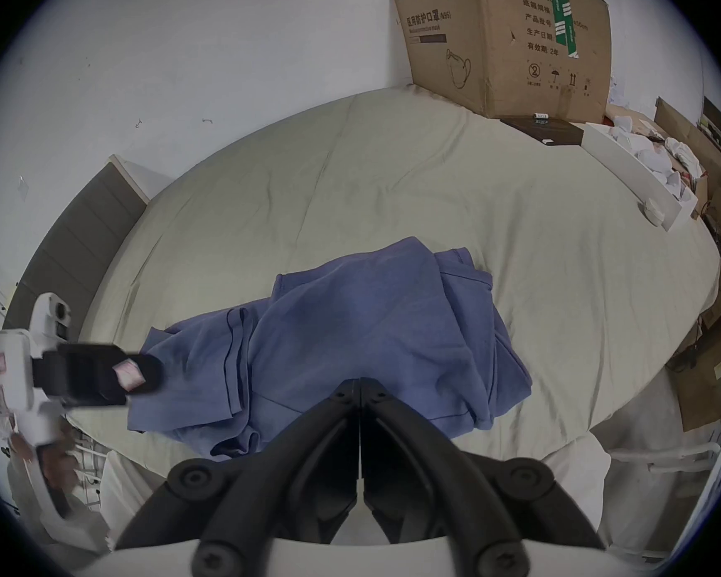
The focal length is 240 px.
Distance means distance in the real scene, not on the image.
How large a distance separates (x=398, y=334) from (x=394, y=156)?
332 millimetres

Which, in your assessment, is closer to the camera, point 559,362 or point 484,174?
point 559,362

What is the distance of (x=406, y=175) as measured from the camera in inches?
13.02

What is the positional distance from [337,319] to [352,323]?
16 mm

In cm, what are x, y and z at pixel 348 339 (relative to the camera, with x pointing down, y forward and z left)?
(4.4, 19.8, 1.0)

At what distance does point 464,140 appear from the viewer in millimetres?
366

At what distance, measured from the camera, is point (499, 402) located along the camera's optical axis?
13.8cm

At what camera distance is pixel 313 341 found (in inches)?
8.22

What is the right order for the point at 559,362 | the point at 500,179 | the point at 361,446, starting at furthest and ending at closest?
the point at 500,179, the point at 559,362, the point at 361,446

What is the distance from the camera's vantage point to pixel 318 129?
1.851 ft

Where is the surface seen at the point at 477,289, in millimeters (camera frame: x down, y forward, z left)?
(1, 188, -101)

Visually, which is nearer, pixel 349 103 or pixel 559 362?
pixel 559 362

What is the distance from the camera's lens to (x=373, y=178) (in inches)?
13.58

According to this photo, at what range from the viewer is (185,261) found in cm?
36.7

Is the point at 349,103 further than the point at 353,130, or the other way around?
the point at 349,103

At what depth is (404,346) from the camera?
0.570 ft

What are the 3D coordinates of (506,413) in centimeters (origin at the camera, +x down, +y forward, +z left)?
(9.9, 14.6, -11.5)

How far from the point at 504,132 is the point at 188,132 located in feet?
4.049

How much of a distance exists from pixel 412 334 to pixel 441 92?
0.830 meters

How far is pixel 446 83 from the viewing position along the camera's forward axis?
20.72 inches

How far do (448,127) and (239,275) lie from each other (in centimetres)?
49.6

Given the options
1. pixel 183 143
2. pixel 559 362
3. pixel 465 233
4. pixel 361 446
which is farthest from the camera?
pixel 183 143

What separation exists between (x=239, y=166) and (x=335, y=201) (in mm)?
462
